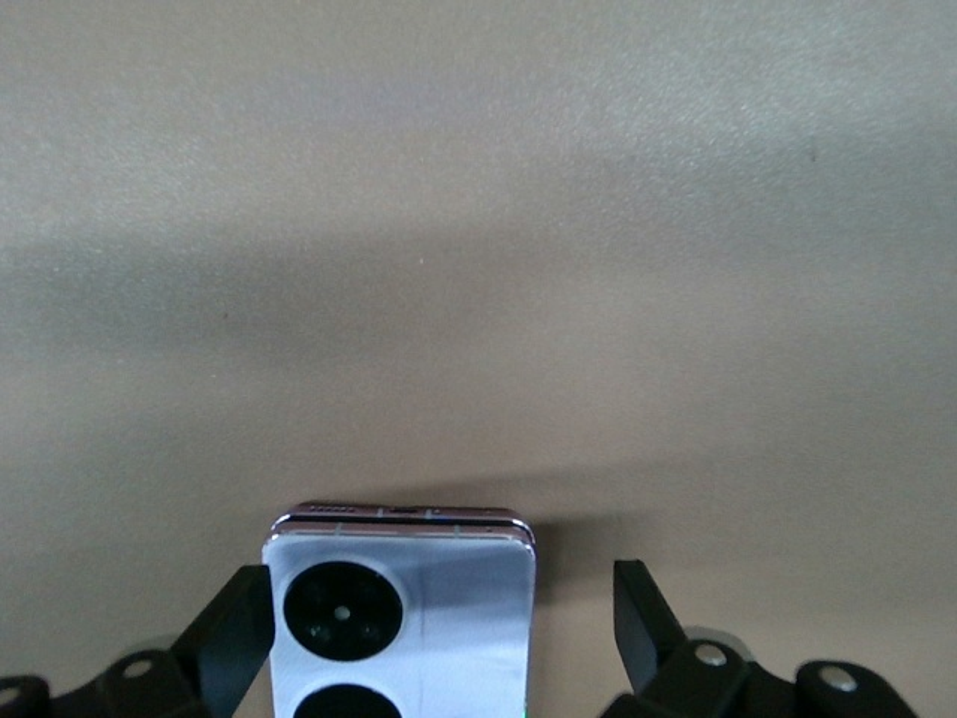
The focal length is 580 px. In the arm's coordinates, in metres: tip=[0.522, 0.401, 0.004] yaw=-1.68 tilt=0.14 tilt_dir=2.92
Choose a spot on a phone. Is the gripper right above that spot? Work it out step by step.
Phone: pixel (404, 602)
Going straight down, the gripper lands at: (444, 572)
Error right in the picture ≈ -0.009 m
Error up in the picture ≈ 0.001 m
Picture right, in the arm's axes = (cos(yaw), sin(yaw)) = (cos(-1.68), sin(-1.68)) = (-0.109, -0.994)
Picture up, in the arm's axes = (-sin(yaw), cos(yaw)) = (0.994, -0.109)
Move = error right × picture right + error up × picture up = -0.009 × (-0.109, -0.994) + 0.001 × (0.994, -0.109) = (0.002, 0.009) m
New position = tip + move = (0.522, 0.401) + (0.002, 0.009) = (0.524, 0.410) m
Distance to move = √(0.002² + 0.009²) = 0.009 m
Lined up (within 0.02 m)? 0.009 < 0.02, so yes
